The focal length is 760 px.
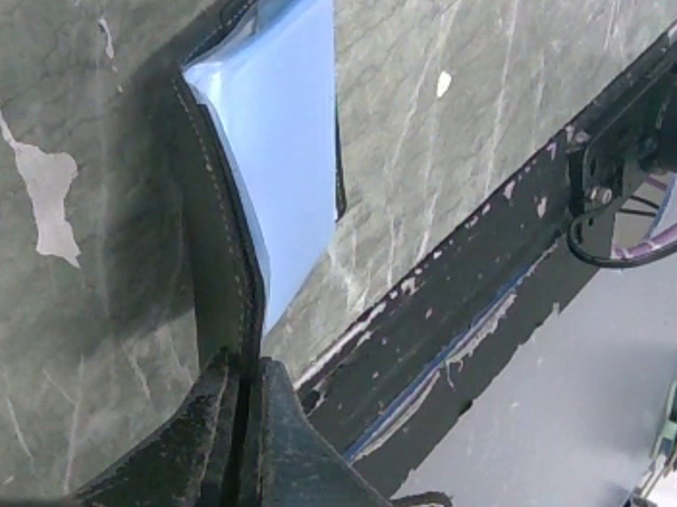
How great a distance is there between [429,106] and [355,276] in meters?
0.08

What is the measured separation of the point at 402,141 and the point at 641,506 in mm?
636

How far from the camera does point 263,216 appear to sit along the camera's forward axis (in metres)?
0.21

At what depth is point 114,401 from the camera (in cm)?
23.8

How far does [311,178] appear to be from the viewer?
0.769 feet

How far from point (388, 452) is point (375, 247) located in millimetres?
112

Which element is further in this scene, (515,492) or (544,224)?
(515,492)

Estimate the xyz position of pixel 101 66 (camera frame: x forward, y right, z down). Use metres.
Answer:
(0.199, -0.063, -0.050)

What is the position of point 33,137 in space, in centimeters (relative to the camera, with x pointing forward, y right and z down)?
(19.1, -7.9, -3.0)

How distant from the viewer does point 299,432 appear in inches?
3.97

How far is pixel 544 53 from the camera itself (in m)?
0.37

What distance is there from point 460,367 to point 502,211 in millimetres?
83

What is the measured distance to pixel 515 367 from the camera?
1.491 feet

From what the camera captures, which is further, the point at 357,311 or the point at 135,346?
the point at 357,311

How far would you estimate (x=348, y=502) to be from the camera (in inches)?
3.06

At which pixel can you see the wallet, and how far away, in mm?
[270,182], 210 mm

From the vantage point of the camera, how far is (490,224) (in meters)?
0.38

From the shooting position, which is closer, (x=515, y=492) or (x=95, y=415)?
(x=95, y=415)
